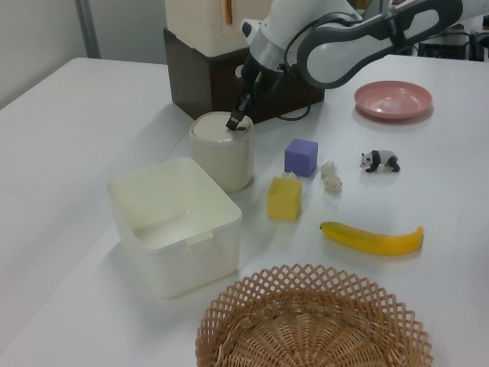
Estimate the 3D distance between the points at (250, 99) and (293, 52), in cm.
12.6
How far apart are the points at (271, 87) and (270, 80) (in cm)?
2.3
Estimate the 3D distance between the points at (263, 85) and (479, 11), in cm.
38.4
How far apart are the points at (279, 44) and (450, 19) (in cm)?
28.6
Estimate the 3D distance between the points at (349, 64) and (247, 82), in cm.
23.3
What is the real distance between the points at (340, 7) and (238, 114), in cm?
27.7
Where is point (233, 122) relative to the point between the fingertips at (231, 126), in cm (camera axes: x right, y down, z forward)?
0.3, -0.6, -2.6
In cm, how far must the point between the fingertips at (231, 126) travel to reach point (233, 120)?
3.0
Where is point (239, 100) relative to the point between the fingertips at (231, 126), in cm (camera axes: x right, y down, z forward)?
1.4, -4.5, -5.5
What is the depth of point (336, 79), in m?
0.922
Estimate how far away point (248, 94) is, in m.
1.093
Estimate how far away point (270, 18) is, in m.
0.998
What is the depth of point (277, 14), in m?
0.979
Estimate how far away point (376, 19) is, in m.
0.875
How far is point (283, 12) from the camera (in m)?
0.970
